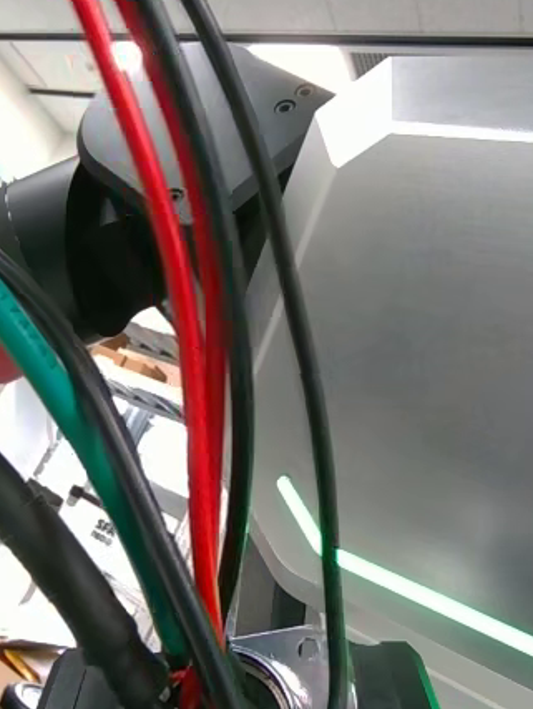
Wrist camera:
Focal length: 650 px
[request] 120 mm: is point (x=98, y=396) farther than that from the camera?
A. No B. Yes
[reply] A
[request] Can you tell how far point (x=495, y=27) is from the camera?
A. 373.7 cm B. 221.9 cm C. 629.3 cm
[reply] B
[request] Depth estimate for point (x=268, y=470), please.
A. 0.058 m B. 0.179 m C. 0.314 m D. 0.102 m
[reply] B
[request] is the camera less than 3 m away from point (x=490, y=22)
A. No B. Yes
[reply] B
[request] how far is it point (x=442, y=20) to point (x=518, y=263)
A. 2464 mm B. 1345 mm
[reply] A
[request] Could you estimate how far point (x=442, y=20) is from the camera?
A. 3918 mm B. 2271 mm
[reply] B
